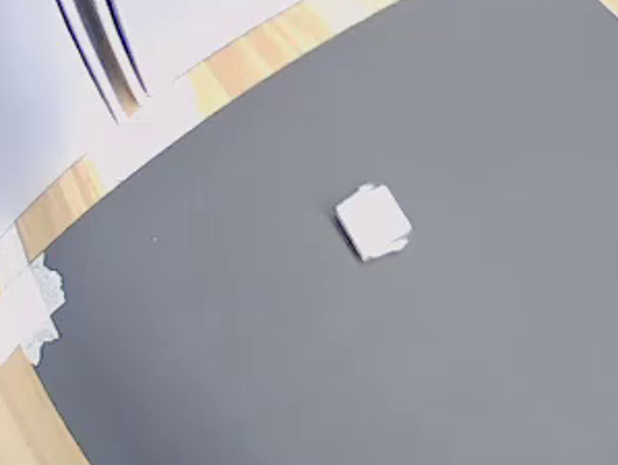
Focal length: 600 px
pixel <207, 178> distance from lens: 0.27m
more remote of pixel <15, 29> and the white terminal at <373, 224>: the white terminal at <373, 224>
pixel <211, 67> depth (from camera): 0.29m
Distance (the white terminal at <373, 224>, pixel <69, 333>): 0.16m
